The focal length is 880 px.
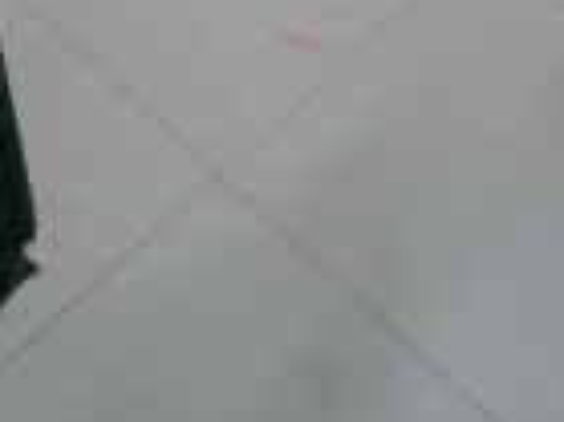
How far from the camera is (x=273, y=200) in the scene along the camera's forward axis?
195mm

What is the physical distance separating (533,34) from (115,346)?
127 mm

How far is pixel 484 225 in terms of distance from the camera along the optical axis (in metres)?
0.196

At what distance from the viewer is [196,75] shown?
0.681 feet

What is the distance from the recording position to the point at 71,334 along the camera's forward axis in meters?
0.181

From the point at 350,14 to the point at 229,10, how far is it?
30mm

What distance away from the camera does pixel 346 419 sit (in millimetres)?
177

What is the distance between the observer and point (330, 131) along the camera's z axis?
0.204m

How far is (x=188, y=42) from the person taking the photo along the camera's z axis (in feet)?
0.693

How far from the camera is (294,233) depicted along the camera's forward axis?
0.193 m

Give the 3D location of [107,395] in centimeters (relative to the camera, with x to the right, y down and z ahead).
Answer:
(-3.2, 3.5, 17.6)

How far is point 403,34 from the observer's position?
21.7cm

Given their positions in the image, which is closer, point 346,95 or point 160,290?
point 160,290

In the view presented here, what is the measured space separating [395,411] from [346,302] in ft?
0.081

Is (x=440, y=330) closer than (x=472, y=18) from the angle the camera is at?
Yes

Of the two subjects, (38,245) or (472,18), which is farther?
(472,18)

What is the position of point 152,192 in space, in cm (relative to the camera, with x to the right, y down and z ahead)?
(-2.7, -0.4, 19.4)

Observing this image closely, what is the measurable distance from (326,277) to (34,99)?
0.076 m

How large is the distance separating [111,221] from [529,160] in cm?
9.6

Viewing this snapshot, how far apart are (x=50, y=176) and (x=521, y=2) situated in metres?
0.125

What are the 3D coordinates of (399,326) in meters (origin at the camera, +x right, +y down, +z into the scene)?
(0.025, 0.024, 0.186)
